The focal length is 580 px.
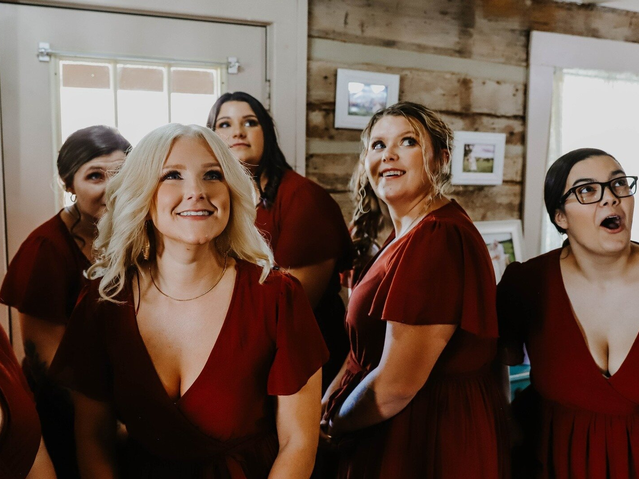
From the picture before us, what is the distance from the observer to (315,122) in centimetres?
268

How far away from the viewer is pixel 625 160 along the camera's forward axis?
3.55 metres

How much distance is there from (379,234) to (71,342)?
1460 millimetres

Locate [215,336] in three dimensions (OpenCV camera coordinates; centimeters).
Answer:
(-23, 22, 130)

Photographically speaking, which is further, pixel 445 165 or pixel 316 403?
pixel 445 165

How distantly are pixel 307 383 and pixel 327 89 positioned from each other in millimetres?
1701

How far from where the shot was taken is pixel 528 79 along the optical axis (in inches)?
123

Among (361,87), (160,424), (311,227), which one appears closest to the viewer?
(160,424)

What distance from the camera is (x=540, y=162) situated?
321 centimetres

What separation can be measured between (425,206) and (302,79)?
1137 mm

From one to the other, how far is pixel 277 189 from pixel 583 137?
2141 mm

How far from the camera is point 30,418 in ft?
3.79

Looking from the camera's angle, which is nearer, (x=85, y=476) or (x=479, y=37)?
(x=85, y=476)

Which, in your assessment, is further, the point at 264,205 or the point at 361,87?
the point at 361,87

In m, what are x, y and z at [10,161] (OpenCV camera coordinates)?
(-1.16, -0.29, 2.20)

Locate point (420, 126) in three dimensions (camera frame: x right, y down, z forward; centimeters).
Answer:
(30, -34, 173)

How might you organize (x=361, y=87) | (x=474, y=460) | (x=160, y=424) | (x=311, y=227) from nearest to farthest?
(x=160, y=424) → (x=474, y=460) → (x=311, y=227) → (x=361, y=87)

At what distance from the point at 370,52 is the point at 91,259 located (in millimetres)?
1660

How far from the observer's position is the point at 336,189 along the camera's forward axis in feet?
9.15

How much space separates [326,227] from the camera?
2101mm

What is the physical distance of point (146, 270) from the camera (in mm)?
1387

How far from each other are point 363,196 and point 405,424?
2.93 ft

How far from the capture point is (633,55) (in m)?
3.38
